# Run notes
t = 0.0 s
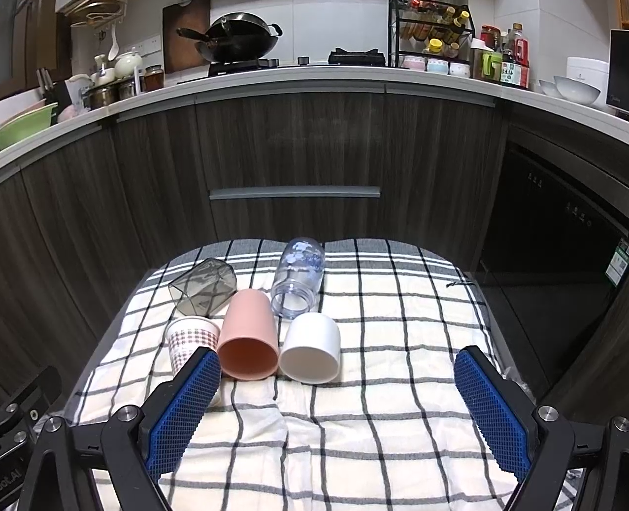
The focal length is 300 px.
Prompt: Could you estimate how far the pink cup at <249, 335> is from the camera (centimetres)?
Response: 32

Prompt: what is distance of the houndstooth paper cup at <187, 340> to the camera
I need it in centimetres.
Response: 32

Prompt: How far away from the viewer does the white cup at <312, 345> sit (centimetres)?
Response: 31

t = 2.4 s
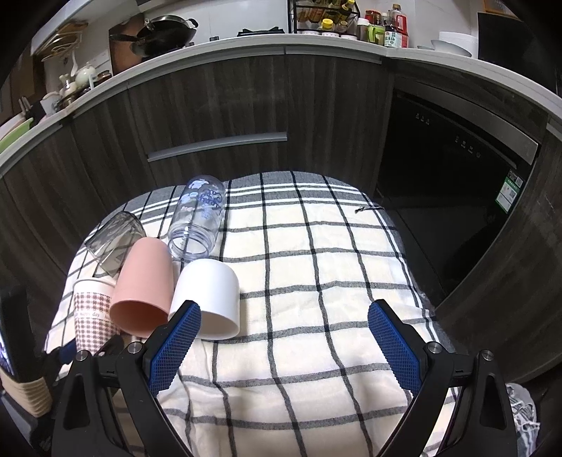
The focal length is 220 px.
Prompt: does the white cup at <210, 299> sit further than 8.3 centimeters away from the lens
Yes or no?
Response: yes

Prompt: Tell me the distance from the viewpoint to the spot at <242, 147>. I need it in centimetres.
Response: 78

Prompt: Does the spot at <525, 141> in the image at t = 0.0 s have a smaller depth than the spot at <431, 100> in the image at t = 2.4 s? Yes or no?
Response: no

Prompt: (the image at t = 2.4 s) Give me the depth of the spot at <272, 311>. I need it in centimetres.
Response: 23

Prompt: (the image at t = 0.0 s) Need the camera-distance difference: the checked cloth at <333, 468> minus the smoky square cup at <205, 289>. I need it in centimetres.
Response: -20

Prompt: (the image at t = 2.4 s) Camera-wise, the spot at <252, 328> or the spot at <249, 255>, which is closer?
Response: spot at <252, 328>

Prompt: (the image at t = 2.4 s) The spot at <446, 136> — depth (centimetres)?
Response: 42

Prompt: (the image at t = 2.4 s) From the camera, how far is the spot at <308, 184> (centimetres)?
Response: 40

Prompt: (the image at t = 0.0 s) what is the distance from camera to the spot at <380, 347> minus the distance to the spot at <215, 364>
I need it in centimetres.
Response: 27

